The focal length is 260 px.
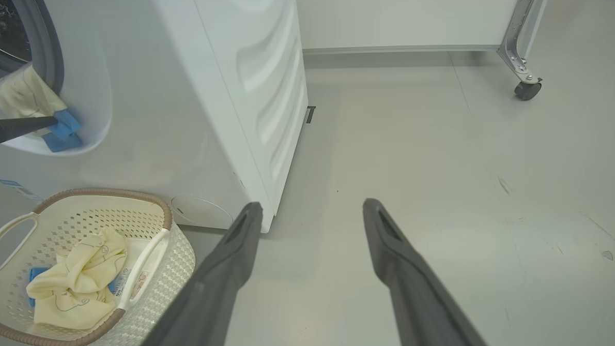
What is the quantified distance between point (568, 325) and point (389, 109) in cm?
57.5

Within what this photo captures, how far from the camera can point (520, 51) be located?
2.426 ft

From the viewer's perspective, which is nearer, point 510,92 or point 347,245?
point 347,245

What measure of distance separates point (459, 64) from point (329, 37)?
0.443 metres

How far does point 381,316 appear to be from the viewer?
15.43 inches

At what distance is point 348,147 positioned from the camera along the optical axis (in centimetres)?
64.6

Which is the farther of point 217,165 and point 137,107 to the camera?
point 217,165

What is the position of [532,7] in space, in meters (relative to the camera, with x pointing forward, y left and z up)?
(0.681, -0.639, 0.471)

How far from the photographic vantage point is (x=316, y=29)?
0.782m

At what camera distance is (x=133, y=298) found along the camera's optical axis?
0.356 m

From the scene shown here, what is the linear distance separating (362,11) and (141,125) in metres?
0.694

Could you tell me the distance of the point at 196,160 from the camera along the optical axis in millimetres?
340

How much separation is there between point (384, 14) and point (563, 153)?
579 mm

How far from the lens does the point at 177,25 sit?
217 mm

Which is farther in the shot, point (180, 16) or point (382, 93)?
point (382, 93)

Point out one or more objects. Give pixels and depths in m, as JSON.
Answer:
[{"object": "grey gasket", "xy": [47, 51], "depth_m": 0.263}, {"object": "washing machine", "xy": [262, 83], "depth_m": 0.400}]

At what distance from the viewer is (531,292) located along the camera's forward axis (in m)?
0.382

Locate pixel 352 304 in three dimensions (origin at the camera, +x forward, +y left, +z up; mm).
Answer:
(409, -74, -215)
